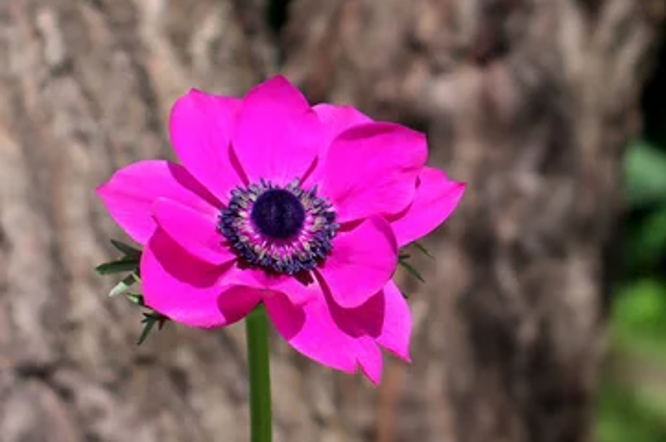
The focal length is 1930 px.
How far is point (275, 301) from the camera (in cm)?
34.9
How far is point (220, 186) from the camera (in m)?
0.368
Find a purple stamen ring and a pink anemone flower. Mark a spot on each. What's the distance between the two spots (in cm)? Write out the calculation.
Purple stamen ring: at (279, 227), depth ~ 35.5 cm
Pink anemone flower: at (283, 221), depth ~ 35.5 cm
Difference across the image ~ 0.1 cm
Depth difference = 35.5 - 35.5 = 0.0 cm
Distance = sqrt(difference across the image**2 + depth difference**2) = sqrt(0.1**2 + 0.0**2) = 0.1 cm
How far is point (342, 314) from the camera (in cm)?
35.8
